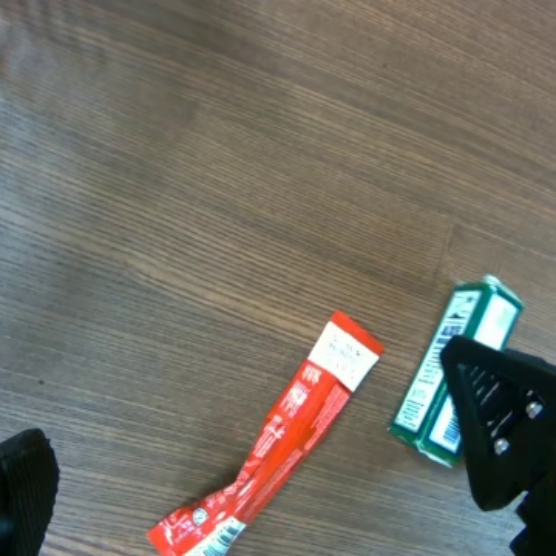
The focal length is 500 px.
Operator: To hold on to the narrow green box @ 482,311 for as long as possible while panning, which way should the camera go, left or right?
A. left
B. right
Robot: B
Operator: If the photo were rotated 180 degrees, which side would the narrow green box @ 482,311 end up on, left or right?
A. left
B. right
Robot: A
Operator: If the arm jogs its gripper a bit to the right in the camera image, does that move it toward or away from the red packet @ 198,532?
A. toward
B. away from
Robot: B
